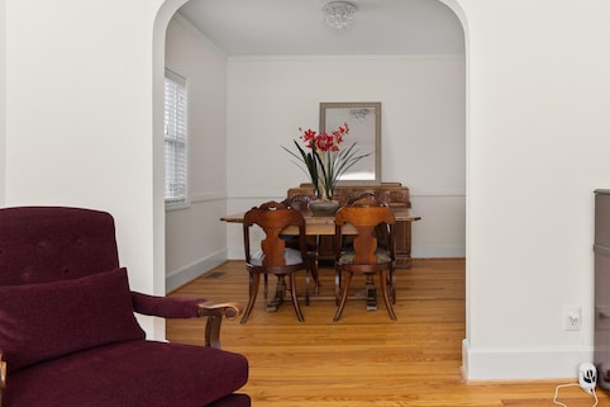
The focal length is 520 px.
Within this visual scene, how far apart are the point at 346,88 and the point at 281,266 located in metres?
3.68

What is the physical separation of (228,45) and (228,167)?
162cm

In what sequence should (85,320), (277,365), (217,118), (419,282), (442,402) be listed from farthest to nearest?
(217,118), (419,282), (277,365), (442,402), (85,320)

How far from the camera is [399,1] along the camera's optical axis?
15.6 feet

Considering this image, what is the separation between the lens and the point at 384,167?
7.02 metres

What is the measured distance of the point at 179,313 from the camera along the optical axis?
2096 mm

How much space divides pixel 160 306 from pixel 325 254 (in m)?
4.27

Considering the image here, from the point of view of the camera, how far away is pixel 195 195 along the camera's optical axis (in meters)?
5.82

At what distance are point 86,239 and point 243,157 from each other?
4981 millimetres

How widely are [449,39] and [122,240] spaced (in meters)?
4.76

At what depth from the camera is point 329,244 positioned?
21.1 ft

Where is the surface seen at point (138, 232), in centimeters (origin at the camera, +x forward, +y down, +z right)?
(275, 15, -87)

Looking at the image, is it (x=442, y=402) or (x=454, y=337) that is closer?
(x=442, y=402)

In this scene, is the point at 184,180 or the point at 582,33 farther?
the point at 184,180

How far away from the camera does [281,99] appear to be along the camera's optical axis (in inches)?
276

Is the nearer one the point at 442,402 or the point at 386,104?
the point at 442,402

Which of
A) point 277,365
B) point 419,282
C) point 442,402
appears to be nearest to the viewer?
point 442,402

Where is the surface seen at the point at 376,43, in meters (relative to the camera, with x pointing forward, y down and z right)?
(6.25, -1.91, 0.86)

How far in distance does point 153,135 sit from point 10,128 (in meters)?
0.76

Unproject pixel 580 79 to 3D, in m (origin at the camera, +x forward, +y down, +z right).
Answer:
(2.72, -0.65, 1.44)

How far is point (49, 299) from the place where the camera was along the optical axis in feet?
6.08

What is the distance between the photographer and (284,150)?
7045 millimetres

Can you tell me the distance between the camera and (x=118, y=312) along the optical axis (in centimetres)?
203
